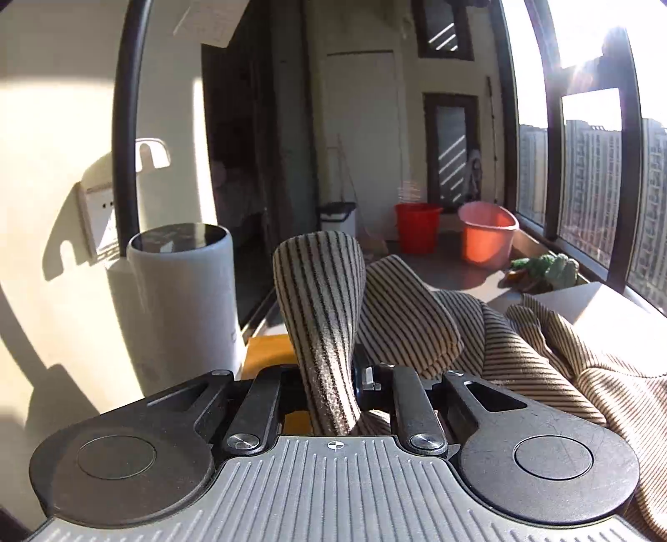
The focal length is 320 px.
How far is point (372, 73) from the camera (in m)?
2.01
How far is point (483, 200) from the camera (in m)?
2.29
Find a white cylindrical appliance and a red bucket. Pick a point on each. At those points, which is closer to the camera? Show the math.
White cylindrical appliance: pixel (181, 264), depth: about 25.6 cm
Red bucket: pixel (417, 219), depth: about 208.7 cm
Compare the depths: 25.6 < 208.7
Closer to the camera: white cylindrical appliance
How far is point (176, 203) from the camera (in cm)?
63.6
